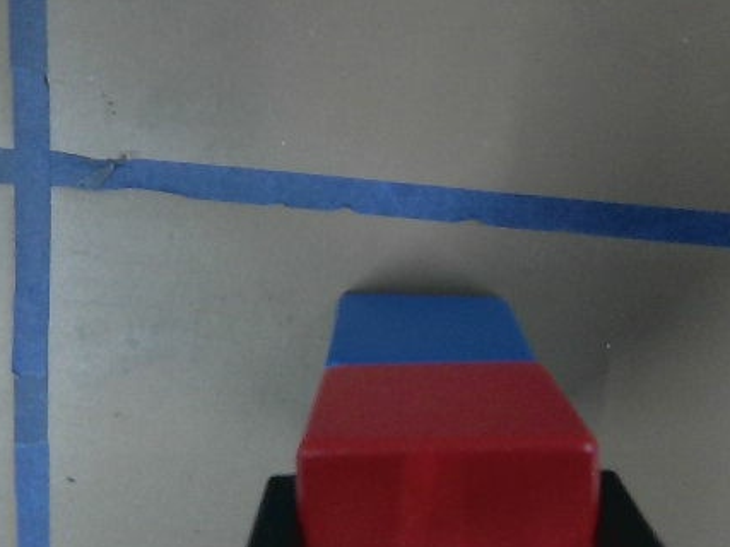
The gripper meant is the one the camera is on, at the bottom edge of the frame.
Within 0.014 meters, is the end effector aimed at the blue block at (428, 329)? Nope.
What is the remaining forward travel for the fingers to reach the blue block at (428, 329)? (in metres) 0.043 meters.
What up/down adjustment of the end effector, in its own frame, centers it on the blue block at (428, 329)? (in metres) 0.030 meters up.
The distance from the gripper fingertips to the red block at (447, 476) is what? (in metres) 0.030 meters.
